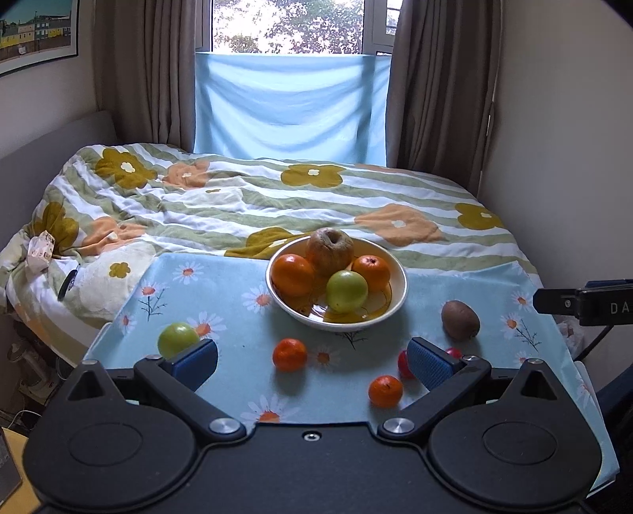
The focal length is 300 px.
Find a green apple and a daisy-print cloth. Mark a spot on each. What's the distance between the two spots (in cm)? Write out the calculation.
Green apple: at (346, 290), depth: about 36.4 cm
Daisy-print cloth: at (227, 306), depth: about 39.8 cm
Difference in the image plane: about 16.2 cm
Depth difference = 39.8 - 36.4 = 3.4 cm
Straight-line distance = sqrt(difference in the image plane^2 + depth difference^2) = sqrt(16.2^2 + 3.4^2) = 16.6 cm
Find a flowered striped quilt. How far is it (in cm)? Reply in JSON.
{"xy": [117, 207], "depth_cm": 95.3}
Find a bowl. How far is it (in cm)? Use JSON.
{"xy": [363, 247], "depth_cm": 47.1}
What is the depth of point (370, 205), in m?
1.035
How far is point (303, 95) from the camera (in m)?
1.399
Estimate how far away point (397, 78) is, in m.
1.174
